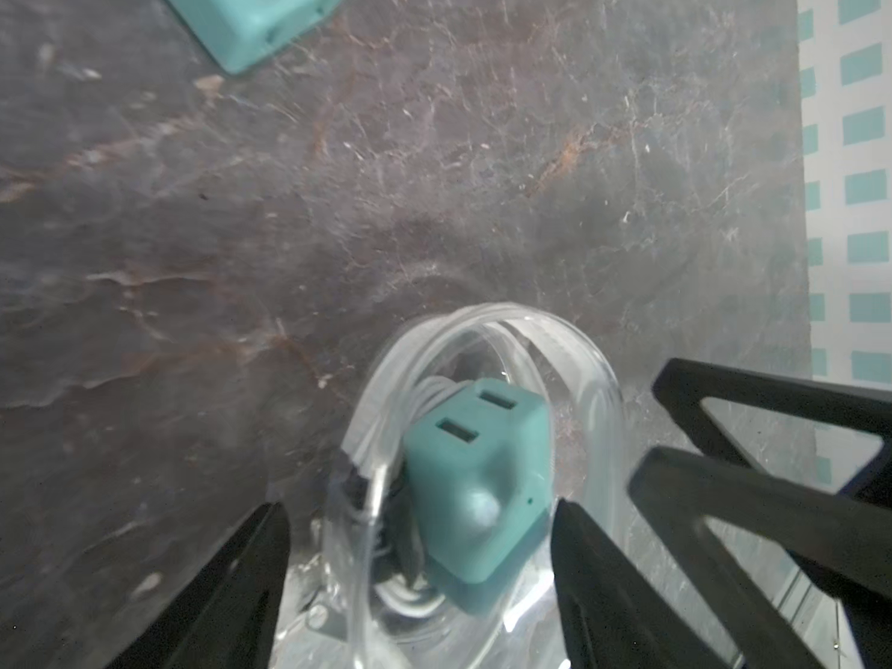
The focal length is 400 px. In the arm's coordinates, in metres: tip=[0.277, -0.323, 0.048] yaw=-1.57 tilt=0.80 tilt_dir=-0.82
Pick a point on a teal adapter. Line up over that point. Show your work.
Teal adapter: pixel (476, 480)
Going straight down, the gripper lands at: (385, 506)
Error right in the image ≈ 0.015 m
Error up in the image ≈ 0.008 m
Image right, in the arm's axes = (cos(yaw), sin(yaw)) = (cos(-1.57), sin(-1.57)) = (0.001, -1.000)
Image up, in the arm's axes = (-sin(yaw), cos(yaw)) = (1.000, 0.001)
Move = error right × image right + error up × image up = 0.015 × (0.001, -1.000) + 0.008 × (1.000, 0.001) = (0.008, -0.015) m
New position = tip + move = (0.277, -0.323) + (0.008, -0.015) = (0.285, -0.338) m
Distance to move = √(0.008² + (-0.015)²) = 0.017 m
Lined up before moving (within 0.02 m)? 0.017 < 0.02, so yes
